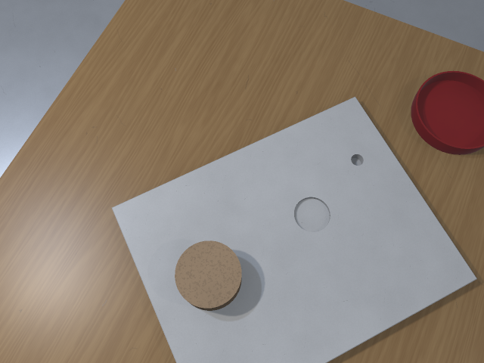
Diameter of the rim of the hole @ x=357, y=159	9 mm
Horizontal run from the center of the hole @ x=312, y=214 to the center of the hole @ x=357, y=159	55 mm
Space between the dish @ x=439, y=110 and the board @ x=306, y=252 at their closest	31 mm
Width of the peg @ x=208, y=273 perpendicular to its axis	42 mm
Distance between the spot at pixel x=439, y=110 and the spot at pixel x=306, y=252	160 mm
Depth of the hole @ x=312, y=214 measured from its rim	3 mm
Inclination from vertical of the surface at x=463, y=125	90°
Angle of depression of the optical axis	70°
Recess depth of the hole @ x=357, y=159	7 mm
